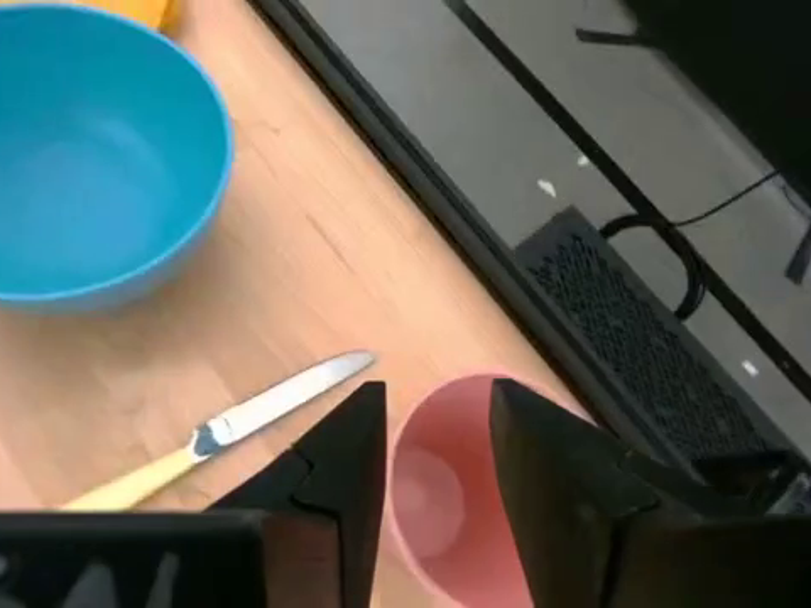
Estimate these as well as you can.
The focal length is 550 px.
Quick one: in the hand's frame, is the pink cup located at (451, 490) up or down from the tool line, and how far, in millimeters? down: 132
What's the sideways correction so the jaws line up with the pink cup located at (451, 490), in millimeters? right: 25
How far is the pink cup located at (451, 490) in front of your fingers, counting only the gripper's forward direction, in millimeters? 134
